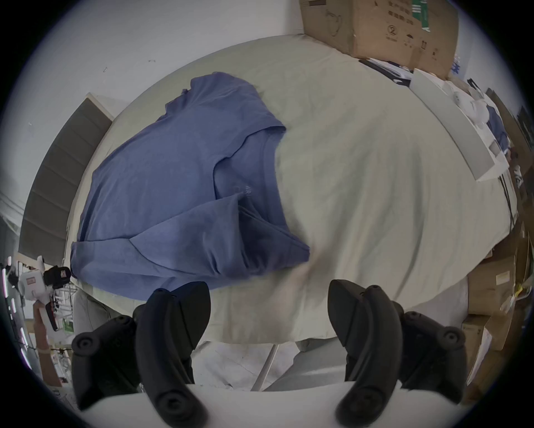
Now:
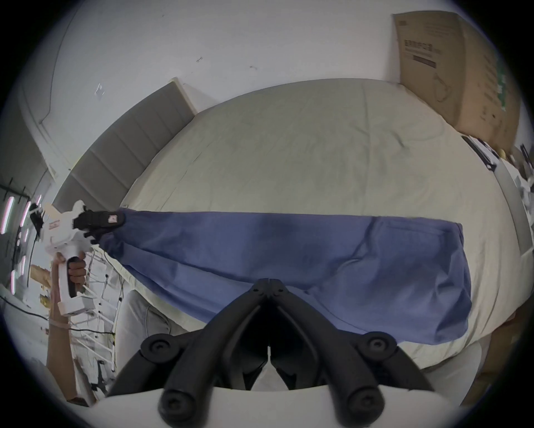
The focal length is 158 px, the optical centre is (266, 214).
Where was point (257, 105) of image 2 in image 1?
[148, 99]
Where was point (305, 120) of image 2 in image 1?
[169, 101]
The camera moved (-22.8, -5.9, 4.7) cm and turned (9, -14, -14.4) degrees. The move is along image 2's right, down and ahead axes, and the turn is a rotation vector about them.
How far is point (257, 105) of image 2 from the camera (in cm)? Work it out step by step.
In image 1: (148, 99)
Lens distortion: too large to triangulate
Estimated depth ≈ 60.7 cm
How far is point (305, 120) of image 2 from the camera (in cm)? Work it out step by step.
In image 1: (169, 101)
Lens distortion: too large to triangulate
Estimated depth ≈ 40.0 cm
